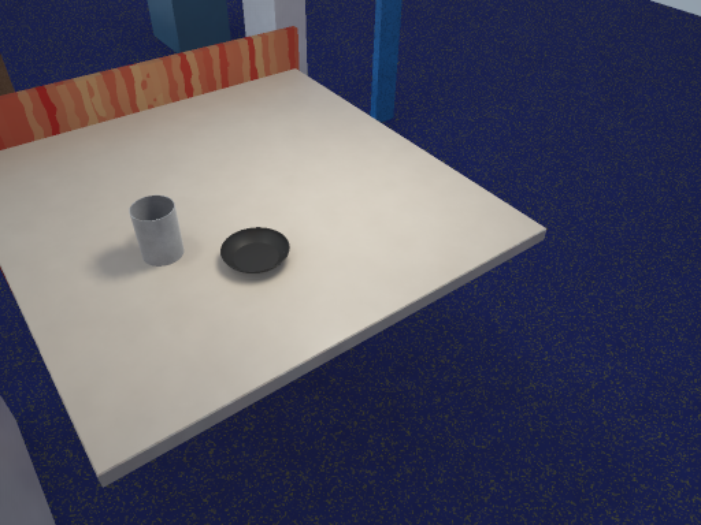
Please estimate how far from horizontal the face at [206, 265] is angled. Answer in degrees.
0°

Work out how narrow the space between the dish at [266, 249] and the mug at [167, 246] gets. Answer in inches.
3 in

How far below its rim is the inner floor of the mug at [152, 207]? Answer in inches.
4 in

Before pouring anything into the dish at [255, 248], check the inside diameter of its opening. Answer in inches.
5 in

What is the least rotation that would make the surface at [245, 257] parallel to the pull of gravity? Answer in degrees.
90°

